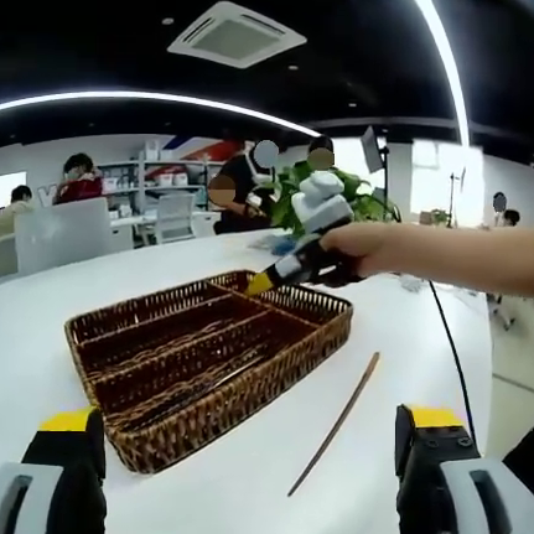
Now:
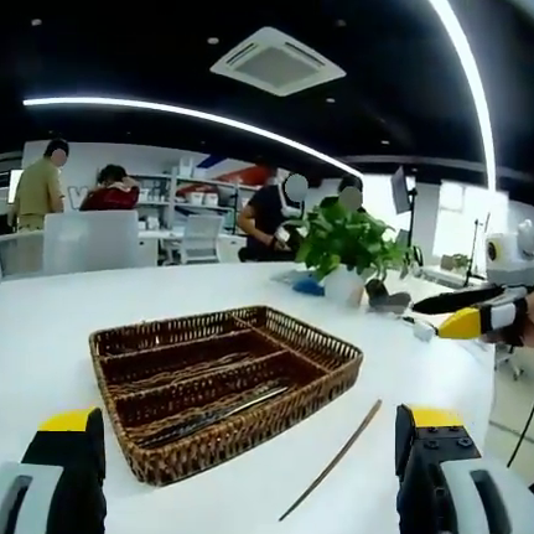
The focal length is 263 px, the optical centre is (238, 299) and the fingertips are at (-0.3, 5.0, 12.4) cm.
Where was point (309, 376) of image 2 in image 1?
[298, 333]
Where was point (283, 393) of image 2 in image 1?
[273, 354]
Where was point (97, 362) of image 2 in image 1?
[73, 348]
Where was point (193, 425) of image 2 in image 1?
[182, 402]
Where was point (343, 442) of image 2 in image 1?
[345, 399]
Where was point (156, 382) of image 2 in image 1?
[138, 361]
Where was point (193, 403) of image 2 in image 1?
[179, 377]
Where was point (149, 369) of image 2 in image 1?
[130, 349]
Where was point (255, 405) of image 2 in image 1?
[245, 371]
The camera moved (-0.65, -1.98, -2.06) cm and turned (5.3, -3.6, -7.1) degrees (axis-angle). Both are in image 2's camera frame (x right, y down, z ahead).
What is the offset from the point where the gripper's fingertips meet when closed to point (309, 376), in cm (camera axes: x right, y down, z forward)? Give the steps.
Match in image 1: (298, 333)
Lens distortion: small
Without the rotation = (298, 333) rotated by (-5.3, 3.6, 7.1) degrees = (310, 367)
Disparity in y = 367 - 376 = -9 px, too small to triangulate
Estimated depth ≈ 33.9 cm
Right of the camera ≈ 9.6 cm
Down from the camera ≈ 10.5 cm
Offset = (right, down, depth) - fingertips = (9.6, 10.5, 33.9) - (-0.3, 5.0, 12.4) = (9.9, 5.5, 21.5) cm
Is that point where the fingertips would close? no
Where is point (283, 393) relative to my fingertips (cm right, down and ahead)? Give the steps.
Match in image 1: (273, 354)
Lens distortion: small
Without the rotation = (273, 354) rotated by (-5.3, 3.6, 7.1) degrees = (282, 386)
Disparity in y = 386 - 393 = -7 px, too small to triangulate
Estimated depth ≈ 33.6 cm
Right of the camera ≈ 6.0 cm
Down from the camera ≈ 12.7 cm
Offset = (right, down, depth) - fingertips = (6.0, 12.7, 33.6) - (-0.3, 5.0, 12.4) = (6.3, 7.7, 21.2) cm
Is that point where the fingertips would close? no
